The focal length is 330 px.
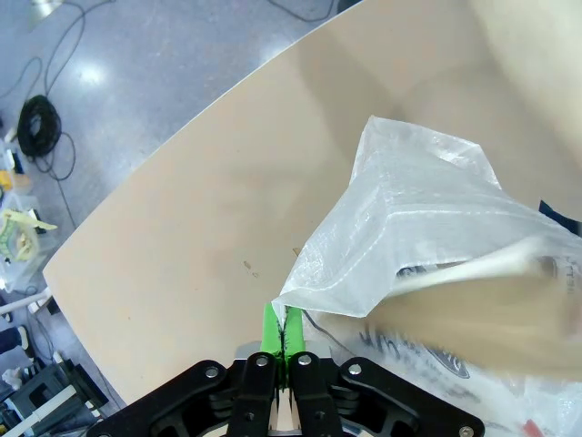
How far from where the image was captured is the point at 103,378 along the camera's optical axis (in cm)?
158.4

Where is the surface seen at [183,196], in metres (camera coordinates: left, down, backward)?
(0.115, -0.033, -0.362)

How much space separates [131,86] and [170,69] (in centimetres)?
21.0

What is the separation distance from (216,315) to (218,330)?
20 mm

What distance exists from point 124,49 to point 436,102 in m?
1.485

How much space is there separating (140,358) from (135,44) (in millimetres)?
1405

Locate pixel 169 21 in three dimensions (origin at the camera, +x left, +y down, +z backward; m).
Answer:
(0.507, -0.898, -1.203)

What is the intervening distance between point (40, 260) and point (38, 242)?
16.3 centimetres

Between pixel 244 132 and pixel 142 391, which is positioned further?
pixel 142 391

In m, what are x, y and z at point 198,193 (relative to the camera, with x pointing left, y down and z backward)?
(0.096, -0.035, -0.359)

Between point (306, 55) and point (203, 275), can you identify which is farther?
point (203, 275)

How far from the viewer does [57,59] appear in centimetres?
133.6

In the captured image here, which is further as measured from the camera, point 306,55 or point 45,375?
point 45,375

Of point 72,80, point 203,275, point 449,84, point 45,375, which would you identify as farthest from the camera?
point 45,375

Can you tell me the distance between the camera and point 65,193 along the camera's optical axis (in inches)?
56.10

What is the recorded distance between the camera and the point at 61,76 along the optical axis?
1342mm

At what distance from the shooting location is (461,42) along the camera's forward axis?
28.9 cm

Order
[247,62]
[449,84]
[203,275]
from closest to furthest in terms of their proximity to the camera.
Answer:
[449,84]
[203,275]
[247,62]

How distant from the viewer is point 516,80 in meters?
0.281

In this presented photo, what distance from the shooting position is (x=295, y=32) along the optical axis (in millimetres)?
1122

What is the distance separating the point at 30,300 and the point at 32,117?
1.034m

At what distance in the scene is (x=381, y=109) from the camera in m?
0.316

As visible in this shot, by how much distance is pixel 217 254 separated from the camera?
14.32 inches
